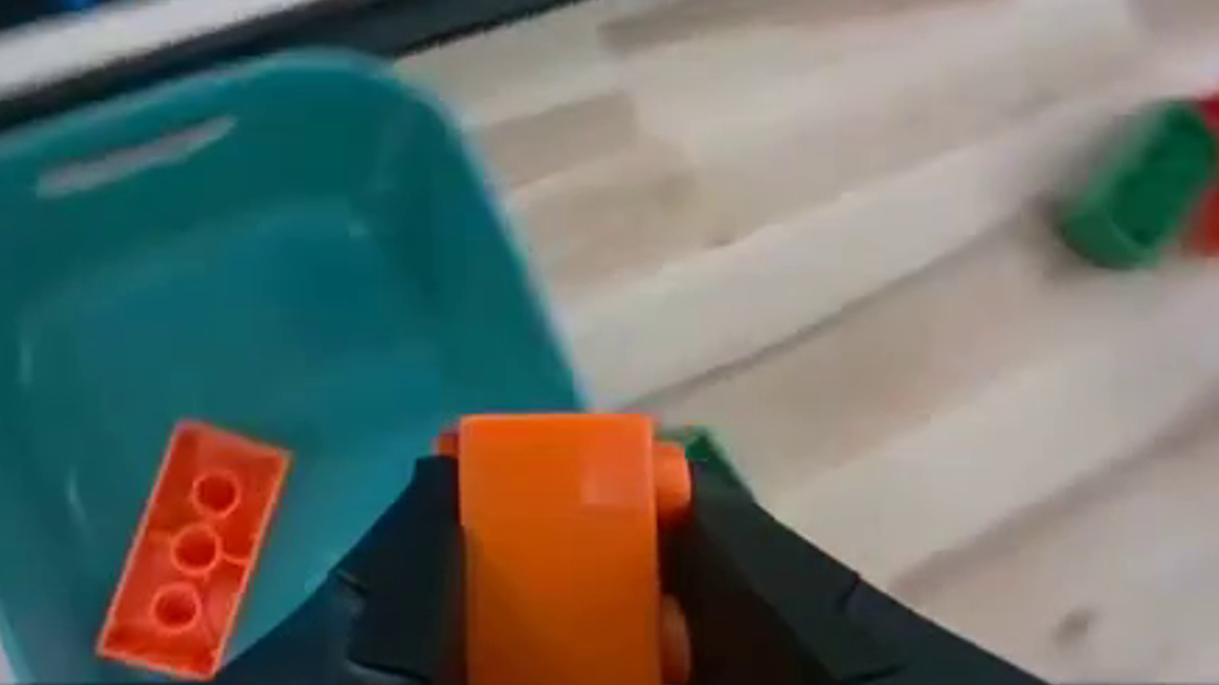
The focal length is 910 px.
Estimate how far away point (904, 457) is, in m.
0.324
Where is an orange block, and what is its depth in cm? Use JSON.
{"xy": [199, 532], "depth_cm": 24.5}
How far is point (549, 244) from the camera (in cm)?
30.2
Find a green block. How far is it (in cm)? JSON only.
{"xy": [1128, 213], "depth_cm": 33.2}
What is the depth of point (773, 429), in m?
0.314
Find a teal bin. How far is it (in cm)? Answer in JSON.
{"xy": [213, 253], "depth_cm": 27.1}
